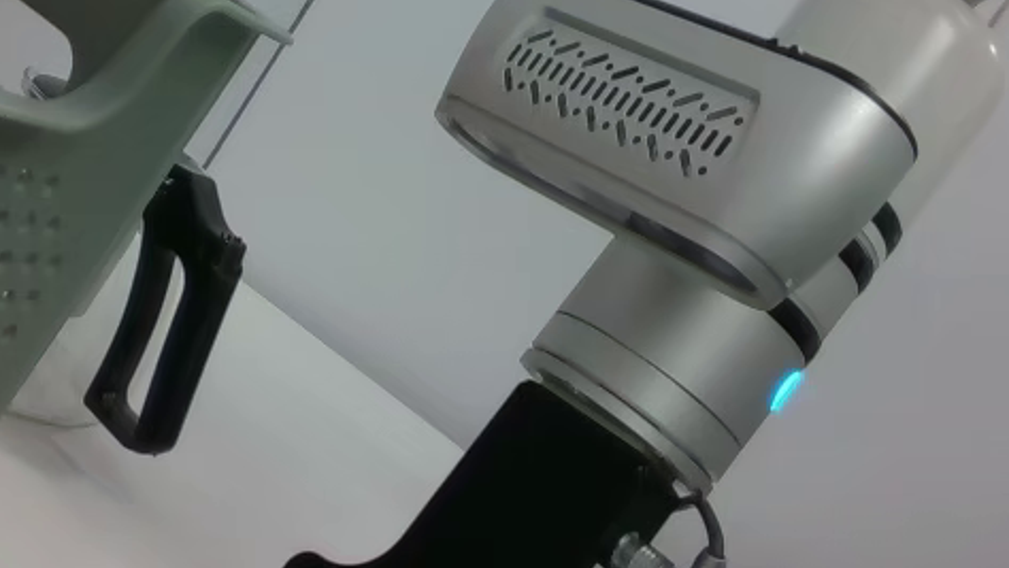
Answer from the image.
the black handle at x=184, y=220 size along longest axis ... 11 centimeters
